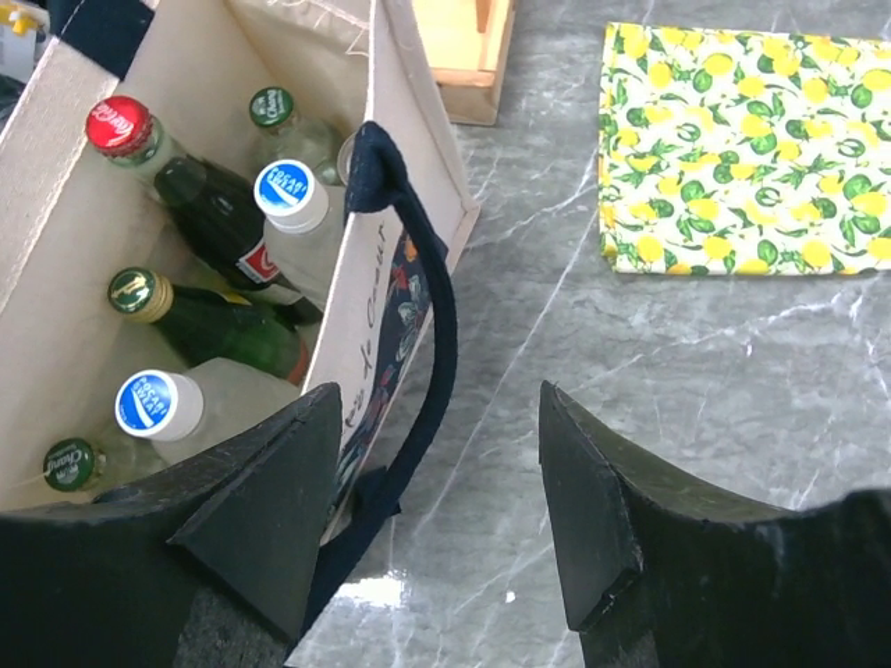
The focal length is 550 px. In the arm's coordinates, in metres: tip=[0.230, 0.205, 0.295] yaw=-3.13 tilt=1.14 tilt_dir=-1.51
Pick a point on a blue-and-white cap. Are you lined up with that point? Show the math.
Blue-and-white cap: pixel (288, 194)
Going straight down, the gripper lands at: (493, 449)
Offset right in the picture ~ -0.084 m
Offset up in the picture ~ 0.109 m
Picture right, in the arm's axes = (cos(yaw), sin(yaw)) = (cos(-3.13), sin(-3.13)) = (-1.000, -0.012)
Picture up, in the arm's axes = (-sin(yaw), cos(yaw)) = (0.012, -1.000)
Move = offset right * picture right + offset up * picture up = -0.084 * (-1.000, -0.012) + 0.109 * (0.012, -1.000) = (0.085, -0.108) m
Goal = tip + move = (0.230, 0.205) + (0.085, -0.108) = (0.315, 0.097) m
Length of the move = sqrt(0.085**2 + (-0.108)**2) = 0.137 m
Lined up (within 0.02 m)? 0.137 >= 0.02, so no
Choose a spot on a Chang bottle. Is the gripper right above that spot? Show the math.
Chang bottle: pixel (293, 135)
Going straight down, the gripper lands at: (493, 449)
Offset right in the picture ~ -0.111 m
Offset up in the picture ~ 0.181 m
Picture right, in the arm's axes = (cos(yaw), sin(yaw)) = (cos(-3.13), sin(-3.13)) = (-1.000, -0.012)
Picture up, in the arm's axes = (-sin(yaw), cos(yaw)) = (0.012, -1.000)
Move = offset right * picture right + offset up * picture up = -0.111 * (-1.000, -0.012) + 0.181 * (0.012, -1.000) = (0.113, -0.180) m
Goal = tip + move = (0.230, 0.205) + (0.113, -0.180) = (0.343, 0.025) m
Length of the move = sqrt(0.113**2 + (-0.180)**2) = 0.213 m
Lined up (within 0.02 m)? 0.213 >= 0.02, so no
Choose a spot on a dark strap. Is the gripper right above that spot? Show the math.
Dark strap: pixel (106, 28)
Going straight down, the gripper lands at: (493, 449)
Offset right in the picture ~ -0.159 m
Offset up in the picture ~ 0.175 m
Picture right, in the arm's axes = (cos(yaw), sin(yaw)) = (cos(-3.13), sin(-3.13)) = (-1.000, -0.012)
Picture up, in the arm's axes = (-sin(yaw), cos(yaw)) = (0.012, -1.000)
Move = offset right * picture right + offset up * picture up = -0.159 * (-1.000, -0.012) + 0.175 * (0.012, -1.000) = (0.161, -0.173) m
Goal = tip + move = (0.230, 0.205) + (0.161, -0.173) = (0.391, 0.032) m
Length of the move = sqrt(0.161**2 + (-0.173)**2) = 0.236 m
Lined up (within 0.02 m)? 0.236 >= 0.02, so no
